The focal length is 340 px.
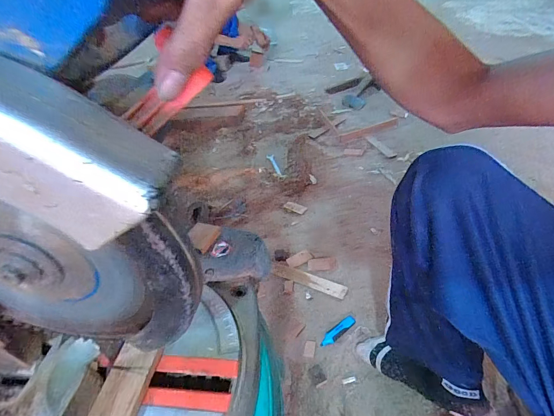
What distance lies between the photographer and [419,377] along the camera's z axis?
0.61 metres

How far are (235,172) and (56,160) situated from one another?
1.27 m

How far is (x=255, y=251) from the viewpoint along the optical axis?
1.303ft

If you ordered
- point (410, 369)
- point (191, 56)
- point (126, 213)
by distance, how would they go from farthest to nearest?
point (410, 369) > point (191, 56) > point (126, 213)

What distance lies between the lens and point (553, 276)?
363mm

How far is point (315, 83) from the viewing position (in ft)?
6.39

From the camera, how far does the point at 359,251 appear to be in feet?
3.16

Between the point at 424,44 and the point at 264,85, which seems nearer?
the point at 424,44

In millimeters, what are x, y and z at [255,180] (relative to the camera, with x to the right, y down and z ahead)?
(-83, -107, 1315)

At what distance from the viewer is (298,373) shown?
72.3 cm

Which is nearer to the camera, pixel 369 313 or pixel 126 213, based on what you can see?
pixel 126 213

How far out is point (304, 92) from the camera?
186.0 cm

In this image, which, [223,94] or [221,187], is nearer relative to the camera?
[221,187]

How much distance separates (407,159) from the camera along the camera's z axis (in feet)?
4.11

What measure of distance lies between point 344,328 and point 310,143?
0.88 meters

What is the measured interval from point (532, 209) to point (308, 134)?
1202mm

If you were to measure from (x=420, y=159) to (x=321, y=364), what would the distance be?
52.1cm

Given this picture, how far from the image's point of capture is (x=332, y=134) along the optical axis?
148.6 cm

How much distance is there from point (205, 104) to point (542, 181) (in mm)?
1507

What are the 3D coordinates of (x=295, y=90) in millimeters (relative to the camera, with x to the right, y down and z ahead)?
(106, -661, 1888)

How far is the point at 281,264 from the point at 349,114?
37.29 inches

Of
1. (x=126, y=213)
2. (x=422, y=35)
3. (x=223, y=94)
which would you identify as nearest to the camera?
(x=126, y=213)

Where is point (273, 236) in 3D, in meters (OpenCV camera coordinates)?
(-0.010, 0.088, 1.057)
